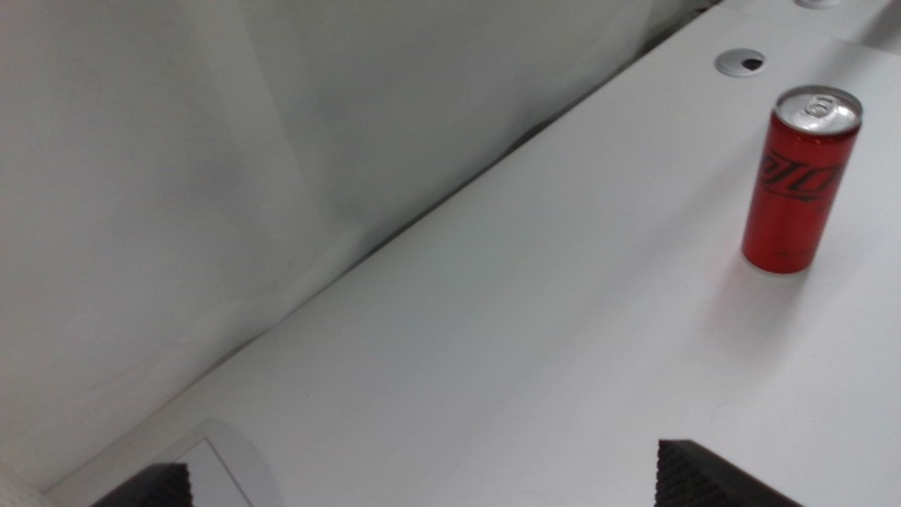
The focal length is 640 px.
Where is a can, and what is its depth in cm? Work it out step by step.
Location: (797, 180)
Edges: (762, 269), (827, 88)
Size in the image = √((827 - 762)² + (269 - 88)²) = 192 px
True size ≈ 13.3 cm
Distance = focal length × true size / size in the image = 640 × 13.3 / 192 = 44.3 cm
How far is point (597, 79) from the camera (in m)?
0.720
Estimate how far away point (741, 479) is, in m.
0.088
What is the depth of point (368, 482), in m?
0.446
